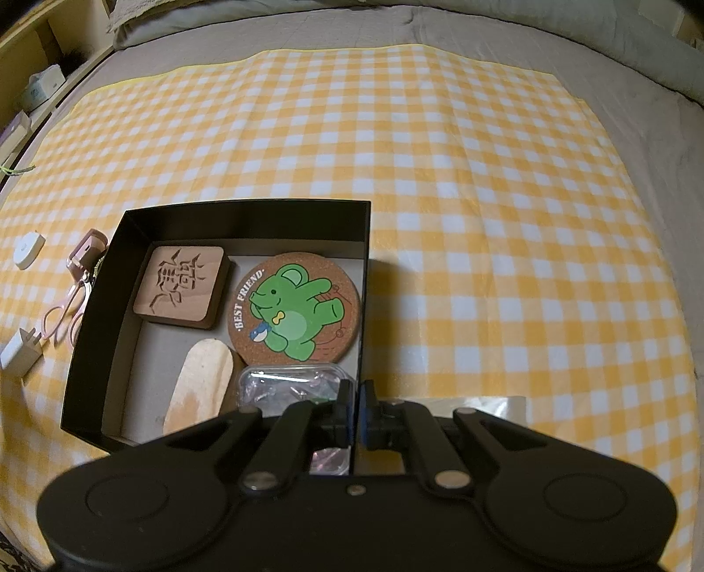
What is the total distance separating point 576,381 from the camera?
0.22m

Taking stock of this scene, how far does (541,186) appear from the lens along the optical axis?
0.30 meters

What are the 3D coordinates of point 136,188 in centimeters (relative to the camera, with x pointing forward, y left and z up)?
(31.9, 27.7, 15.2)

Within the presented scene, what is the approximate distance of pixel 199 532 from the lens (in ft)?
0.13

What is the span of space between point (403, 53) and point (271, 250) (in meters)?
0.41

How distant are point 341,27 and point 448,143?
1.381 ft

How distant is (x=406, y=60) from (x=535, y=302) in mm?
403

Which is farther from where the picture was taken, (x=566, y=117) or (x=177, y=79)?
(x=177, y=79)

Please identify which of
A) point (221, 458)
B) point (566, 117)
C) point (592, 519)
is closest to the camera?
point (592, 519)

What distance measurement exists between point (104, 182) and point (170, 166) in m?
0.12

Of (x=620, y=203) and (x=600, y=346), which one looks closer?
(x=600, y=346)

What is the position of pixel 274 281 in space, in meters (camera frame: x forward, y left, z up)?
(0.252, 0.067, 0.024)

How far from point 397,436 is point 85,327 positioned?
0.842 feet

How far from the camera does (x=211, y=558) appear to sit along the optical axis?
0.04 m

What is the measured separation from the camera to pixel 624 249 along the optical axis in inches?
10.52

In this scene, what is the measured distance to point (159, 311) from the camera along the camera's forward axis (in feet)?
0.78

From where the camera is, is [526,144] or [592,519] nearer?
[592,519]

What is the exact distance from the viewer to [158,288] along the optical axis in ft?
0.81

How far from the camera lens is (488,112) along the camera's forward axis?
348 mm

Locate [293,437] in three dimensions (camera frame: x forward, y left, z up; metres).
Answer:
(0.074, 0.016, -0.030)

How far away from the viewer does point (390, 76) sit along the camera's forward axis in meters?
0.37

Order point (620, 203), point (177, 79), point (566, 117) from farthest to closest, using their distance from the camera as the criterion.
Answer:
point (177, 79) → point (566, 117) → point (620, 203)

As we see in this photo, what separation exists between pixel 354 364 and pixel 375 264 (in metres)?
0.09
